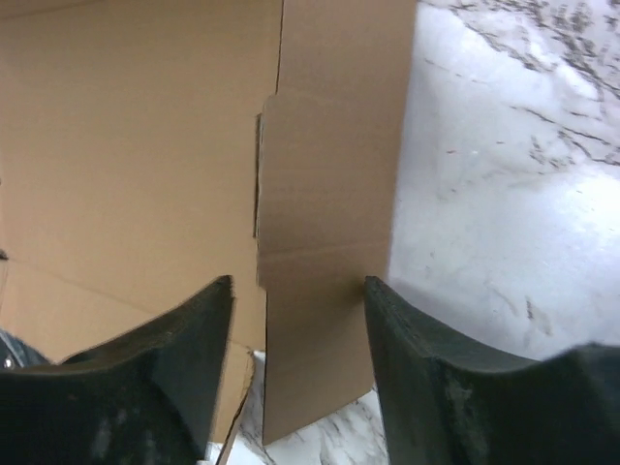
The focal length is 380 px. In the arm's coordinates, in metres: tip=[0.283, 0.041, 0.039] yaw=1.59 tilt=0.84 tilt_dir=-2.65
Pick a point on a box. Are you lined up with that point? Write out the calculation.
Box: pixel (190, 142)
Where the gripper would land, going straight down: (328, 270)
Offset right in the picture ~ -0.078 m
Offset up in the picture ~ 0.062 m
Picture right, in the arm's axes = (cos(yaw), sin(yaw)) = (cos(1.59), sin(1.59)) = (-0.019, 1.000)
Picture up, in the arm's axes = (-sin(yaw), cos(yaw)) = (-1.000, -0.019)
Move = offset right * picture right + offset up * picture up = -0.078 * (-0.019, 1.000) + 0.062 * (-1.000, -0.019) = (-0.061, -0.079) m
New position = tip + move = (0.283, 0.041) + (-0.061, -0.079) = (0.222, -0.038) m
Distance to move = sqrt((-0.061)**2 + (-0.079)**2) = 0.100 m
Lined up (within 0.02 m)? 0.100 >= 0.02, so no
